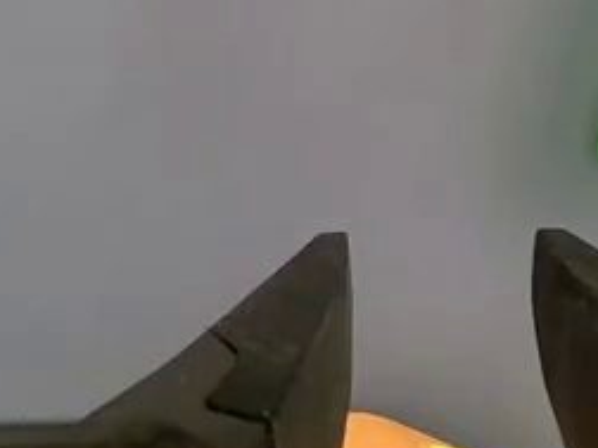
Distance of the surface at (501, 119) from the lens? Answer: Around 0.196 meters.
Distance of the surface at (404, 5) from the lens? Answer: Around 0.191 meters.
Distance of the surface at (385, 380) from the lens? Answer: Around 0.198 meters.
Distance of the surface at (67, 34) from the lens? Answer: Around 0.184 meters.
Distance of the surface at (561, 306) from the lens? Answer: Around 0.092 meters.
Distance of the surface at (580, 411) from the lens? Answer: Around 0.089 meters.
